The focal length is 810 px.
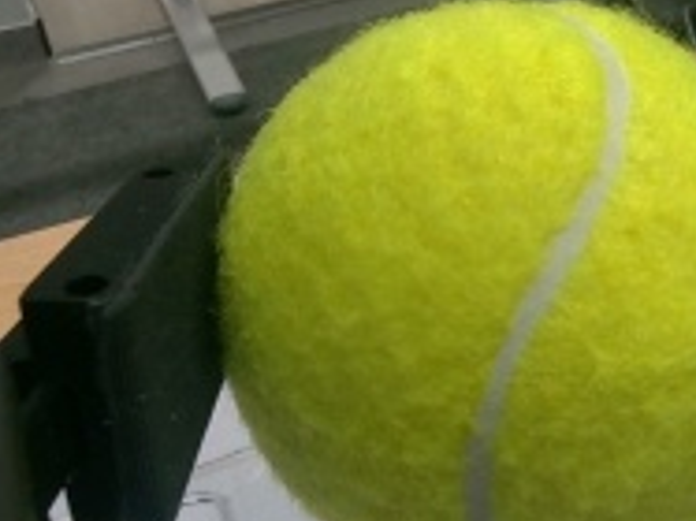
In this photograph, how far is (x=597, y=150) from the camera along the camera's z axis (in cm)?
7.7

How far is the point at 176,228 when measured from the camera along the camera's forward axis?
0.09 meters

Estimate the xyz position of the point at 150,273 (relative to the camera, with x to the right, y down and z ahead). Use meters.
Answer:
(-0.020, 0.001, 0.085)

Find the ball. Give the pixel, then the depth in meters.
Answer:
(519, 292), 0.076 meters

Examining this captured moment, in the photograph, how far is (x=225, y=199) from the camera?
4.24 inches

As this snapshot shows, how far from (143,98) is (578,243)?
1658mm

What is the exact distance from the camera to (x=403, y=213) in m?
0.08

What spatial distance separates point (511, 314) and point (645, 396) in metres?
0.02

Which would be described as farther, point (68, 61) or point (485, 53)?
point (68, 61)

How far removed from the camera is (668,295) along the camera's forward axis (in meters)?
0.08

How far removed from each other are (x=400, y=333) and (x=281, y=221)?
0.063 feet

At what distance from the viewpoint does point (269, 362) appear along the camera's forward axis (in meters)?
0.09

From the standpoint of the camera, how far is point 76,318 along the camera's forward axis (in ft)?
0.26

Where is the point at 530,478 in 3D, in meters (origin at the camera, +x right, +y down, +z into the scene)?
(0.018, 0.022, 0.079)

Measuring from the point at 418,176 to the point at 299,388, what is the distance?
26 mm

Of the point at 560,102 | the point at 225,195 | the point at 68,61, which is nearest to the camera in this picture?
the point at 560,102

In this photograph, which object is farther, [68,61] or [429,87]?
[68,61]

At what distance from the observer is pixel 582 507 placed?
0.262 feet
